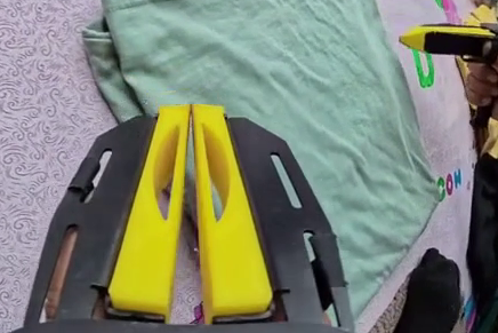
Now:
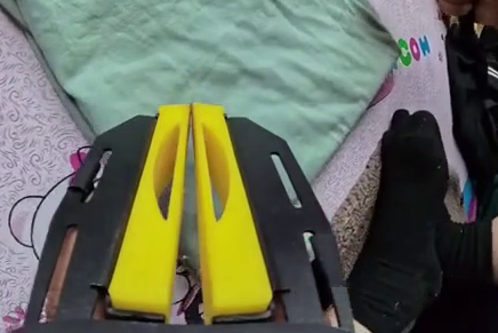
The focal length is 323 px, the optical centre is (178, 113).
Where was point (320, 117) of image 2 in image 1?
[372, 267]
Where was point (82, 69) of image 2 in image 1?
hidden
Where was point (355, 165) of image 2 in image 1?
[386, 297]
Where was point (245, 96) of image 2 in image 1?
hidden
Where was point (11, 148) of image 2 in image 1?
hidden
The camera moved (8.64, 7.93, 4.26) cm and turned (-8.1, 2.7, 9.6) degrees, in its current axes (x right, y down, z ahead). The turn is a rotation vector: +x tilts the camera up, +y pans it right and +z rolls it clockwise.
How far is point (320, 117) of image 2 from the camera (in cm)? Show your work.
In image 1: (372, 267)
Lens distortion: too large to triangulate
Estimated depth: about 26.0 cm
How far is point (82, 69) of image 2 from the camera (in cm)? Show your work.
In image 1: hidden, so can't triangulate
Estimated depth: about 18.0 cm
